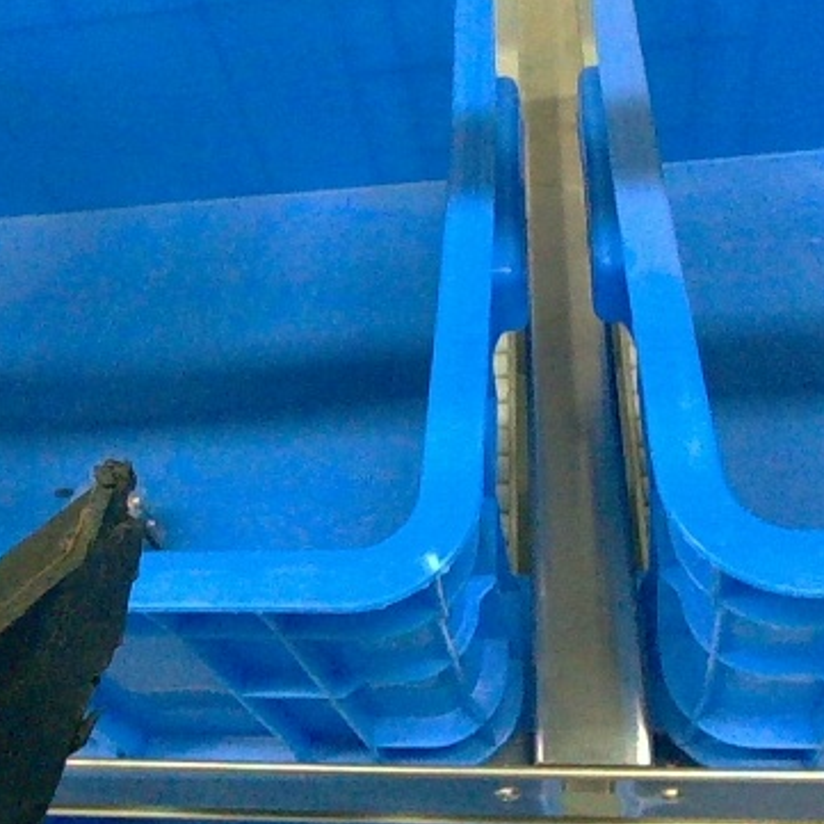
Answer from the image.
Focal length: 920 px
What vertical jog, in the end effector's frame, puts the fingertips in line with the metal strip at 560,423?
Down: 17.4 centimeters
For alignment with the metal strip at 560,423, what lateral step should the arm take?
Right: 4.4 centimeters
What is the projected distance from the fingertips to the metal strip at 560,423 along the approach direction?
24.7 centimeters
